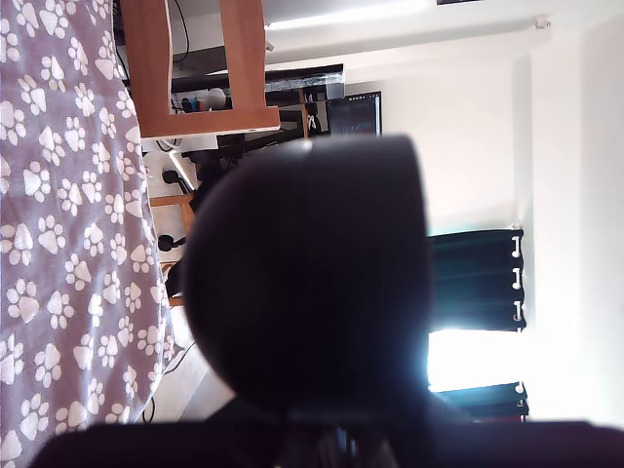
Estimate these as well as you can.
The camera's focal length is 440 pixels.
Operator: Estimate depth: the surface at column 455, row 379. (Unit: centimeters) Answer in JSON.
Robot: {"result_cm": 360.9}
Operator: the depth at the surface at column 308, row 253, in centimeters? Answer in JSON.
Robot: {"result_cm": 6.5}
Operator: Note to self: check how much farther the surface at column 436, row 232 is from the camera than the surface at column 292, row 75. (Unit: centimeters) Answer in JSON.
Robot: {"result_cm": 235.0}
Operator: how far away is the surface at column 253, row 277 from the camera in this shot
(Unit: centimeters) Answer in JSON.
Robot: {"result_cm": 6.7}
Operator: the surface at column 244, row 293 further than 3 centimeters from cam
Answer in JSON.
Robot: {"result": true}
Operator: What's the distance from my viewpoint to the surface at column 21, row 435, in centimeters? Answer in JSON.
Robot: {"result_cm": 31.6}
